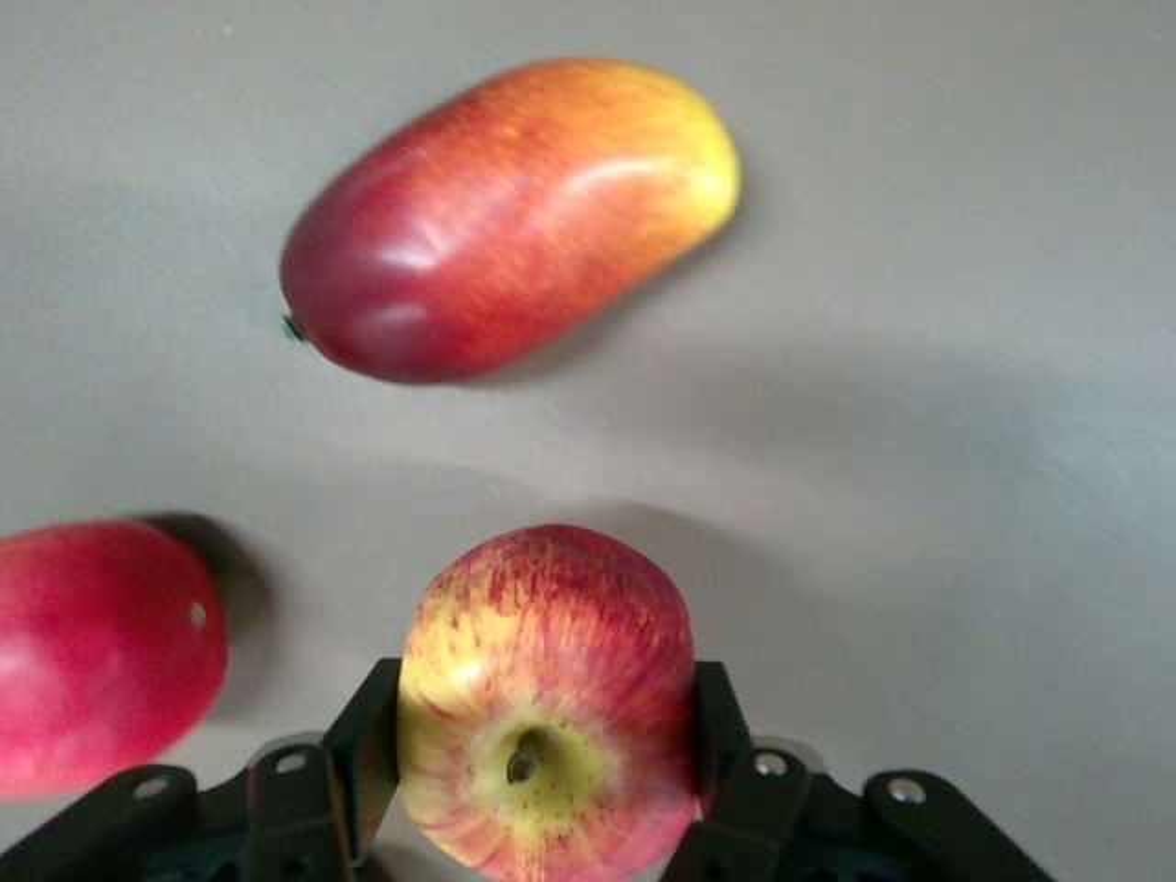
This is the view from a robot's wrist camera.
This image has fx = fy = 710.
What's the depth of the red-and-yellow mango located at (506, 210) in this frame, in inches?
6.4
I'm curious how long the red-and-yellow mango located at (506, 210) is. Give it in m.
0.115
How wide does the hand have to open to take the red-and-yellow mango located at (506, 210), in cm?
6.2
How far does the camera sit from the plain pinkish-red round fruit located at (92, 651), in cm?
18.1
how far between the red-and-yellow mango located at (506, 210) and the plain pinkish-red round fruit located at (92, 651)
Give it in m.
0.154
